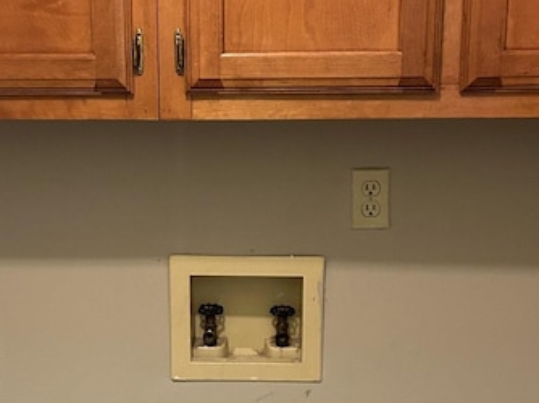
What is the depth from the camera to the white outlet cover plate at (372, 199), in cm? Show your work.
Opposite edges: (370, 168), (370, 230)
Real size across the view ≈ 11.9 cm
Size in the image = 230 - 168 = 62 px
Focal length ≈ 940 px
Depth = focal length × real size / size in the image = 940 × 11.9 / 62 = 180.4 cm
